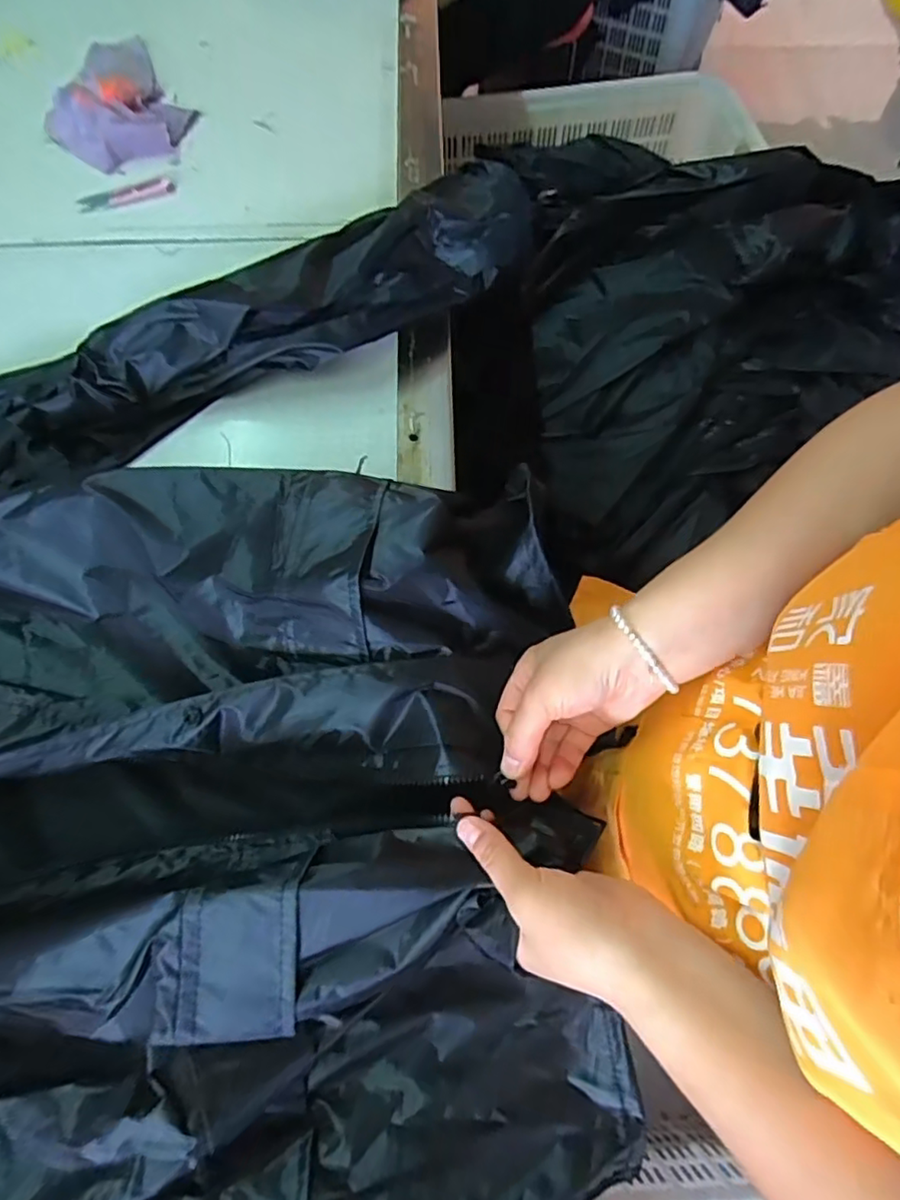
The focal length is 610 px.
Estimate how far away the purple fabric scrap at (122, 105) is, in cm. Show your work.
Opposite edges: (142, 40), (61, 148)
Physical size ≈ 15.6 cm
Size in pixels = √((142 − 61)² + (148 − 40)²) = 135 px
Depth = focal length × physical size ÷ size in pixels = 610 × 15.6 ÷ 135 = 70.5 cm
